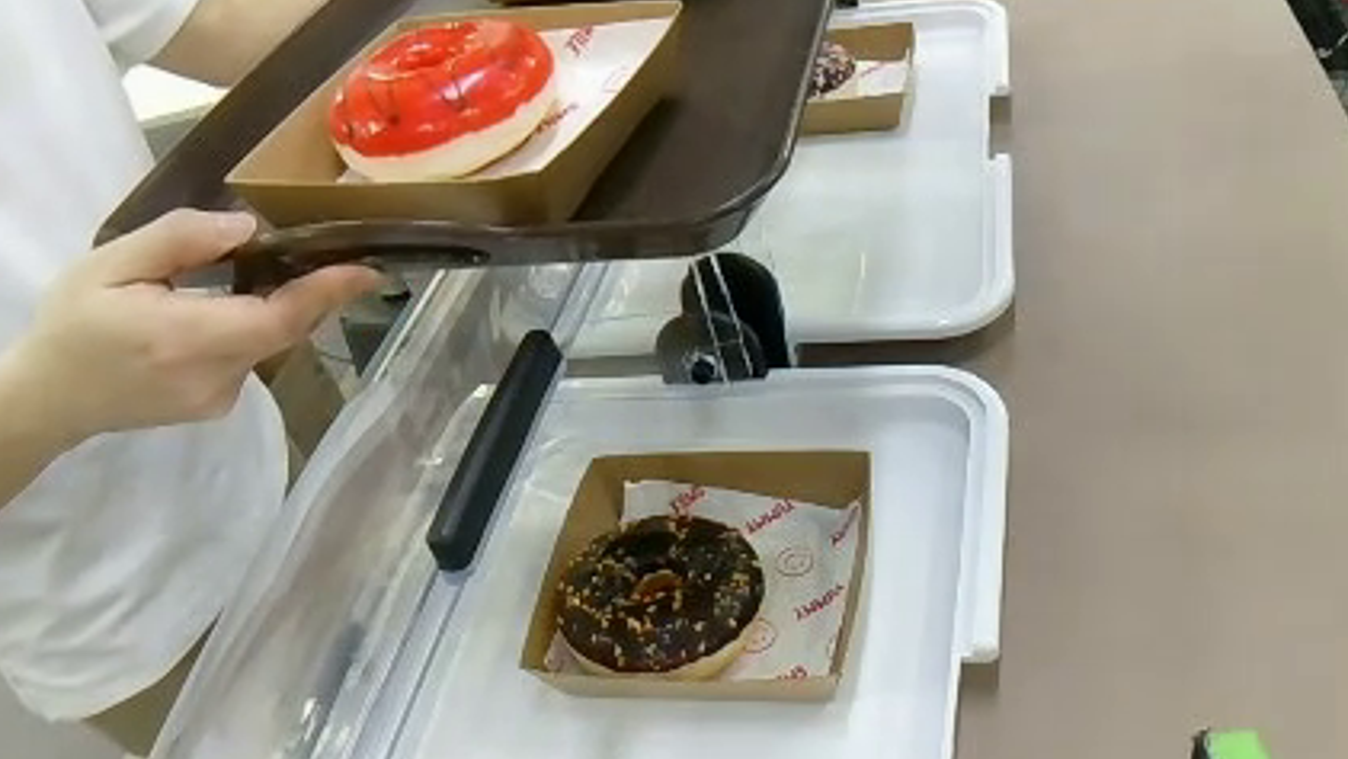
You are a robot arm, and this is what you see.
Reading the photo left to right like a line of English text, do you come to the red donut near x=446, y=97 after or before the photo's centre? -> Before
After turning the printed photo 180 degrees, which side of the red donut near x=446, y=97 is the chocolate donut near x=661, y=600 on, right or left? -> Left
